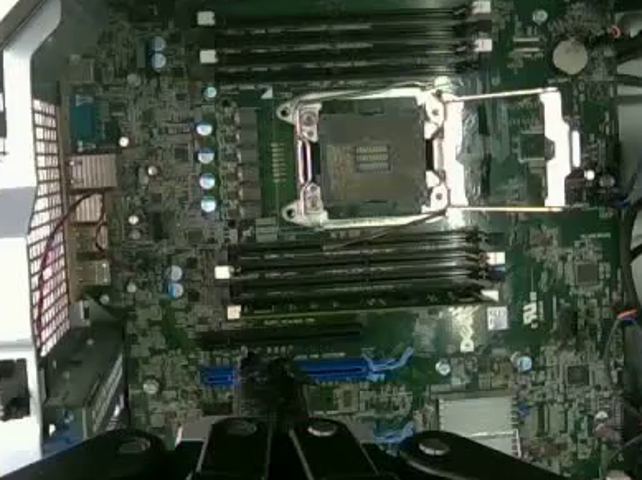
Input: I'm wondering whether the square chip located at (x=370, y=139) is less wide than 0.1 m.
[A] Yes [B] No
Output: [A]
